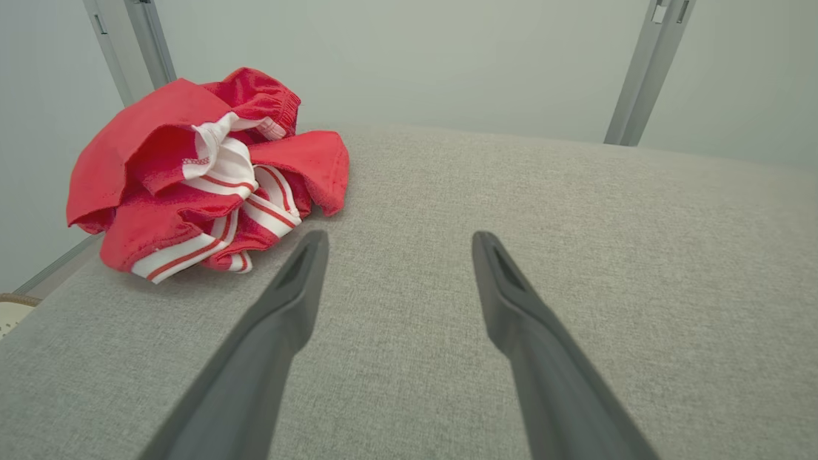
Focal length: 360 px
Could a parallel gripper set to 9 cm close around the garment at (199, 181)? Answer: no
How far does the garment at (199, 181) lie from the point of view of this shot? Answer: 23.4 cm
